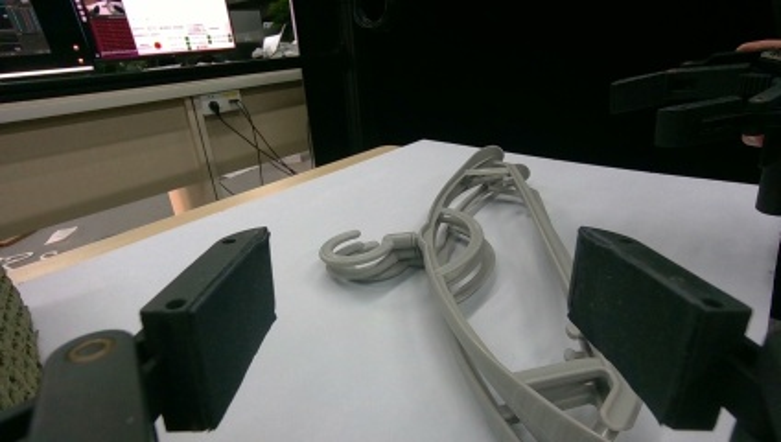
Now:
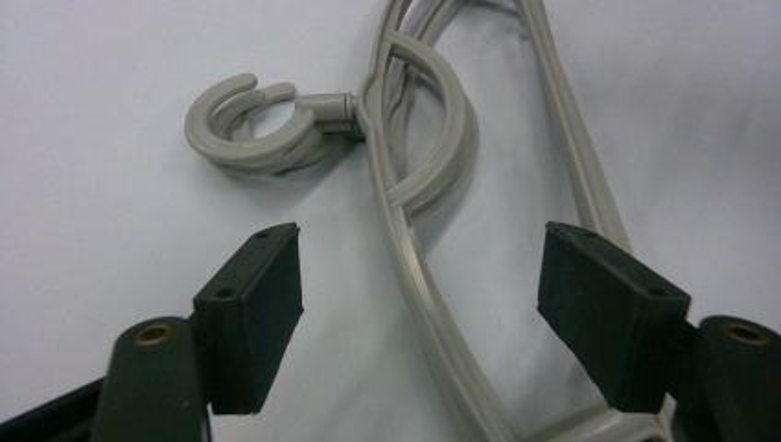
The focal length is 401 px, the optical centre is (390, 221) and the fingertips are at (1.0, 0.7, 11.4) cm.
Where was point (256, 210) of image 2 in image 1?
[353, 300]
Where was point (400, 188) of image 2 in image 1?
[443, 268]
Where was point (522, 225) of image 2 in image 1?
[531, 309]
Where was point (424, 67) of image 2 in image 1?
[458, 222]
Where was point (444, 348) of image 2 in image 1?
[472, 358]
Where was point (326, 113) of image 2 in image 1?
[400, 242]
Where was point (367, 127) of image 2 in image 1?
[423, 245]
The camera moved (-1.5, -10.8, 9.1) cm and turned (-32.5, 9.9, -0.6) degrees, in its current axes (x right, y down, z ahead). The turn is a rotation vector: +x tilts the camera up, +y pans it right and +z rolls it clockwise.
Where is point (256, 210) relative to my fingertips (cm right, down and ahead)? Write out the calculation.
Match in image 1: (353, 300)
Lens distortion: small
Corrected for the turn = (353, 300) rotated by (32.5, -9.9, 0.6) degrees = (276, 61)
Shift in y = 61 - 210 = -149 px
Pixels from centre = 61 - 221 = -160 px
Depth = (focal length * move down - pixels from centre * move ahead) / shift = (401 * (-10.8) - (-160) * 9.1) / (-149) = (-4330.8 - (-1456)) / (-149) = -2874.8 / (-149) = 19.3 cm
Right of the camera = (x - centre x) * depth / focal length = (256 - 390) * 19.3 / 401 = -6.4 cm
Down from the camera = (y - centre y) * depth / focal length = (210 - 221) * 19.3 / 401 = -0.5 cm
From the fingertips = (right, down, depth) - fingertips = (-6.4, -0.5, 19.3) - (1.0, 0.7, 11.4) = (-7.4, -1.2, 7.9) cm
If I closed now, would that point be between the fingertips? no
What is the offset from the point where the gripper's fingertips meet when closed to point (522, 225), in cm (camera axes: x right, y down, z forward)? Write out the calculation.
Match in image 1: (531, 309)
Lens distortion: small
Corrected for the turn = (531, 309) rotated by (32.5, -9.9, 0.6) degrees = (459, 76)
Shift in y = 76 - 225 = -149 px
Pixels from centre = 76 - 221 = -145 px
Depth = (focal length * move down - pixels from centre * move ahead) / shift = (401 * (-10.8) - (-145) * 9.1) / (-149) = (-4330.8 - (-1319.5)) / (-149) = -3011.3 / (-149) = 20.2 cm
Right of the camera = (x - centre x) * depth / focal length = (522 - 390) * 20.2 / 401 = 6.6 cm
Down from the camera = (y - centre y) * depth / focal length = (225 - 221) * 20.2 / 401 = 0.2 cm
From the fingertips = (right, down, depth) - fingertips = (6.6, 0.2, 20.2) - (1.0, 0.7, 11.4) = (5.6, -0.5, 8.8) cm
If I closed now, would that point be between the fingertips? no
